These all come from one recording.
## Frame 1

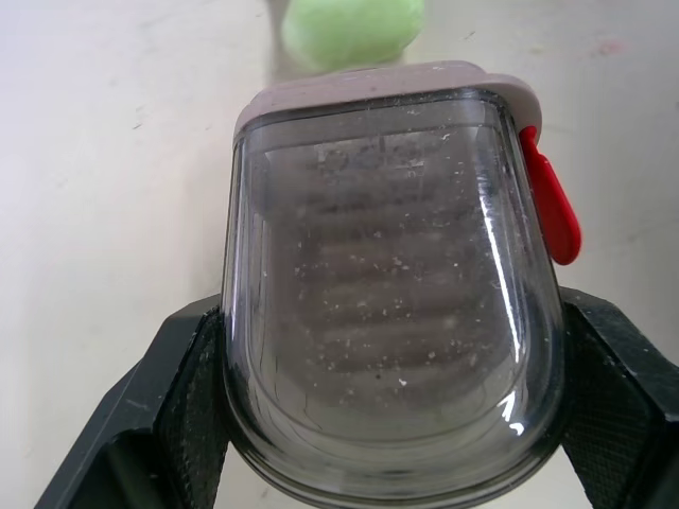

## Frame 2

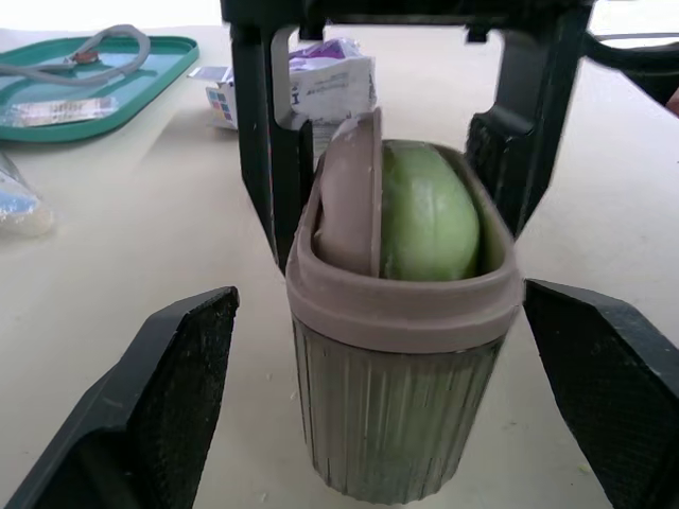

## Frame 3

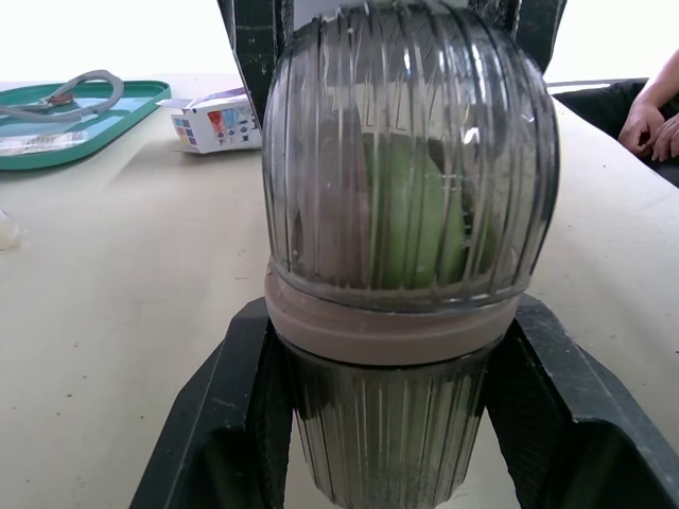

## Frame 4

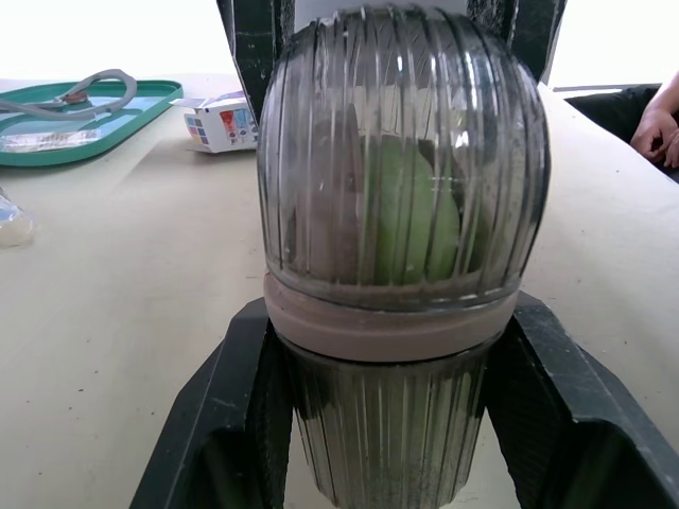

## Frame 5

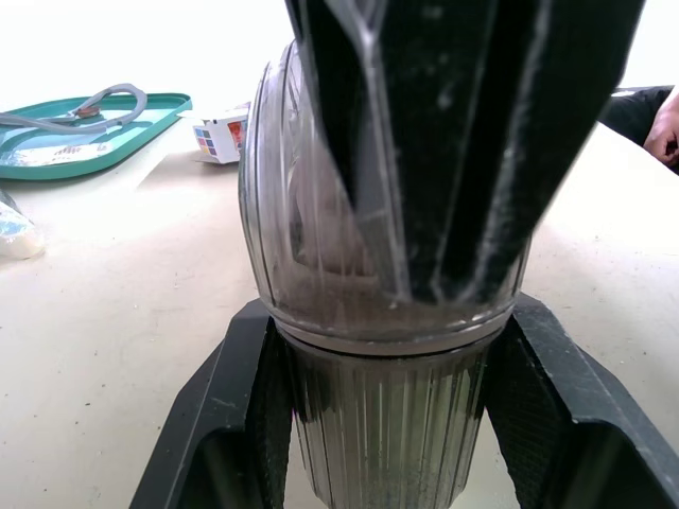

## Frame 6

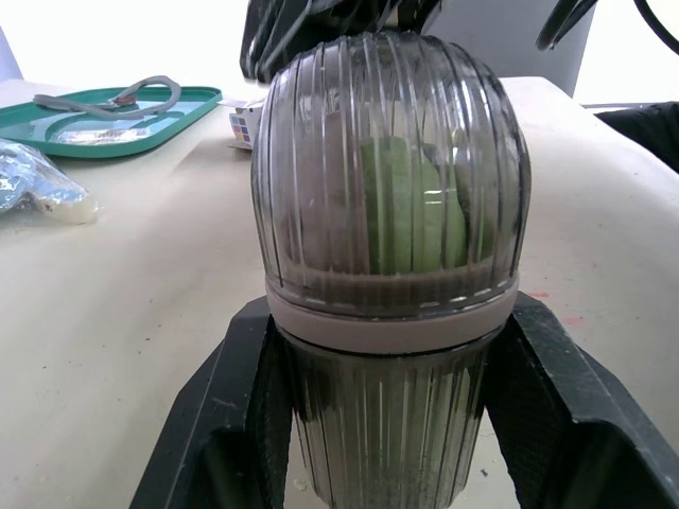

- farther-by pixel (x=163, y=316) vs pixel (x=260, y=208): 12 cm
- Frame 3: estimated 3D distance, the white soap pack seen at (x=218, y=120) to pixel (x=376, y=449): 29 cm
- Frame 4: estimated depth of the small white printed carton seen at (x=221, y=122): 31 cm
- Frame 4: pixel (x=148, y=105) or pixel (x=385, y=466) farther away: pixel (x=148, y=105)
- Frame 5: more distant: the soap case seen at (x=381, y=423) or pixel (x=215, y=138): pixel (x=215, y=138)
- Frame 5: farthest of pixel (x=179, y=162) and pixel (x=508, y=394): pixel (x=179, y=162)
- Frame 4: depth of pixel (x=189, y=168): 32 cm
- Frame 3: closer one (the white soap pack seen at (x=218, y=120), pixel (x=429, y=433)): pixel (x=429, y=433)
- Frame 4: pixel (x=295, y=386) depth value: 8 cm
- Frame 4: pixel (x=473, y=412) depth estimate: 8 cm
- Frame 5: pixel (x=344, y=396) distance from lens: 7 cm
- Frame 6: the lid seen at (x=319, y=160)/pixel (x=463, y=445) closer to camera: the lid seen at (x=319, y=160)
